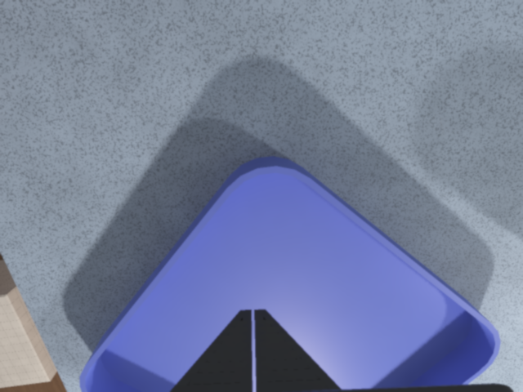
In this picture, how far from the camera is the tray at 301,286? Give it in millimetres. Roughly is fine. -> 241
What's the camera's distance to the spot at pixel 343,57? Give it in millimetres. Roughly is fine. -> 188
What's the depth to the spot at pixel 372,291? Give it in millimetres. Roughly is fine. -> 246
